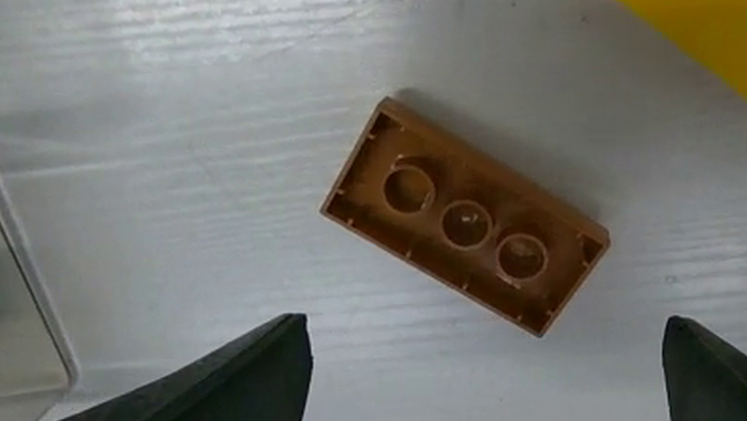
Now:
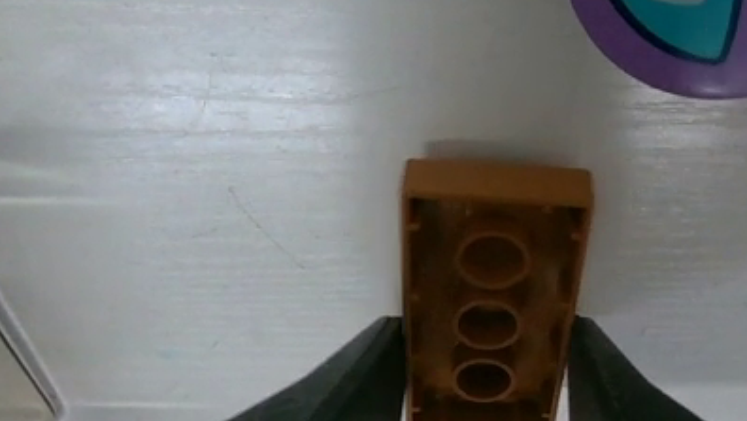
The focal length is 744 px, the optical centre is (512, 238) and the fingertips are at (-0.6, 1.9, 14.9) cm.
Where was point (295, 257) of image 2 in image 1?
[240, 200]
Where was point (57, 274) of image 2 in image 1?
[75, 236]
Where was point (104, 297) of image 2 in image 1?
[107, 255]
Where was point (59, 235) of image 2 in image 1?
[79, 199]
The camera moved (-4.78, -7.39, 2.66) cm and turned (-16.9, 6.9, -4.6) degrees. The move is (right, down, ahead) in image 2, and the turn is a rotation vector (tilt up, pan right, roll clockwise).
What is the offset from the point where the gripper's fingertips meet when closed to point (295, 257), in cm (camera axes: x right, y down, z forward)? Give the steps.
Match in image 1: (240, 200)
Lens distortion: small
With the camera's turn undone = (240, 200) rotated by (16.9, -6.9, 4.6) degrees = (124, -68)
Shift in y = -68 - 257 = -325 px
Pixels from centre = -68 - 238 = -306 px
Depth = (focal length · move down - pixels from centre · move ahead) / shift = (744 · (-7.39) - (-306) · 2.66) / (-325) = (-5498.16 - (-813.96)) / (-325) = -4684.2 / (-325) = 14.4 cm
Right of the camera = (x - centre x) · depth / focal length = (295 - 512) · 14.4 / 744 = -4.2 cm
Down from the camera = (y - centre y) · depth / focal length = (257 - 238) · 14.4 / 744 = 0.4 cm
From the fingertips = (right, down, depth) - fingertips = (-4.2, 0.4, 14.4) - (-0.6, 1.9, 14.9) = (-3.6, -1.5, -0.5) cm
Would the fingertips close on that exact spot? maybe
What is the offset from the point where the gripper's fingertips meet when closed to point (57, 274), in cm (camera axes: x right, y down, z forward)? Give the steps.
Match in image 1: (75, 236)
Lens distortion: small
With the camera's turn undone = (75, 236) rotated by (16.9, -6.9, 4.6) degrees = (-74, -46)
Shift in y = -46 - 274 = -320 px
Pixels from centre = -46 - 238 = -284 px
Depth = (focal length · move down - pixels from centre · move ahead) / shift = (744 · (-7.39) - (-284) · 2.66) / (-320) = (-5498.16 - (-755.44)) / (-320) = -4742.72 / (-320) = 14.8 cm
Right of the camera = (x - centre x) · depth / focal length = (57 - 512) · 14.8 / 744 = -9.1 cm
Down from the camera = (y - centre y) · depth / focal length = (274 - 238) · 14.8 / 744 = 0.7 cm
From the fingertips = (right, down, depth) - fingertips = (-9.1, 0.7, 14.8) - (-0.6, 1.9, 14.9) = (-8.5, -1.2, -0.1) cm
Would the fingertips close on that exact spot? no
